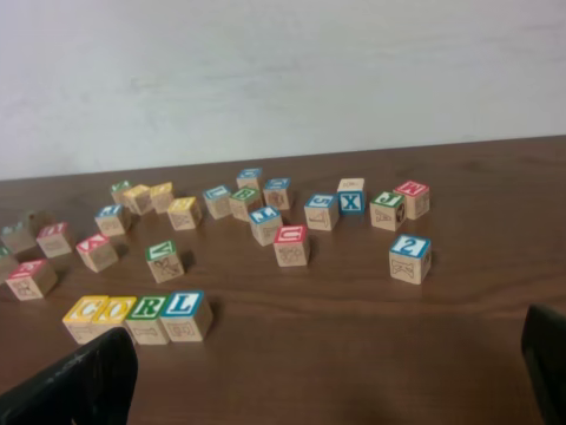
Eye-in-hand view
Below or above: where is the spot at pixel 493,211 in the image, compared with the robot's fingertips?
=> above
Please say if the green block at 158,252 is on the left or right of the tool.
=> left
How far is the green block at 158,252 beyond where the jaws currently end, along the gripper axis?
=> 0.269 m
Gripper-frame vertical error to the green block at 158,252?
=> 0.132 m down
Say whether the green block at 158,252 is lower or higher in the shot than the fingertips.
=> higher
